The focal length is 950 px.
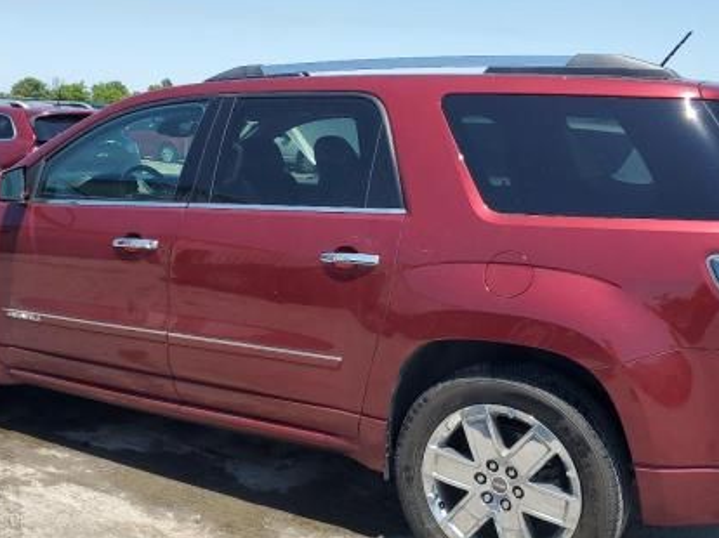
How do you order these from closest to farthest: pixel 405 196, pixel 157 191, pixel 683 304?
1. pixel 683 304
2. pixel 405 196
3. pixel 157 191

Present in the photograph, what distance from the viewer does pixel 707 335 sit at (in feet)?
9.63

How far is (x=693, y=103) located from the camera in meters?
3.13

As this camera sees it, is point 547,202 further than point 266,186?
No

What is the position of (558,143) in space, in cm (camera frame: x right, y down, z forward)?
(70, -44, 332)

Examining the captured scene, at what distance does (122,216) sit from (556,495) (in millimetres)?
2195

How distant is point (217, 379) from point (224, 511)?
56cm

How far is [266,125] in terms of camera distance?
395 cm

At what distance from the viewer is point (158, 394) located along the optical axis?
13.7ft

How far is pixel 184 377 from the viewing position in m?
4.02

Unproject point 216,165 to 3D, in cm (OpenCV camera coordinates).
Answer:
(-60, -43, 399)

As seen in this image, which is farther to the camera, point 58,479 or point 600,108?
point 58,479

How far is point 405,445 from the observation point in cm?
346

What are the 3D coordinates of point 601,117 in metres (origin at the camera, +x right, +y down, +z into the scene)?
(0.83, -0.52, 3.26)

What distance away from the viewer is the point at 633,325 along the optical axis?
3.01 meters

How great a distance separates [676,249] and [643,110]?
521 millimetres

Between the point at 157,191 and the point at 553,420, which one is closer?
the point at 553,420

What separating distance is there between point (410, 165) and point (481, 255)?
0.47m

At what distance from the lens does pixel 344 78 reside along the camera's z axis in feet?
12.4

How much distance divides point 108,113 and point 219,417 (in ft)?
4.85

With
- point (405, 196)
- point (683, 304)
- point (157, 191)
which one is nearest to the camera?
point (683, 304)

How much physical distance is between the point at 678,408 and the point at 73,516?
239cm

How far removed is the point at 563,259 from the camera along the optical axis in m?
3.12
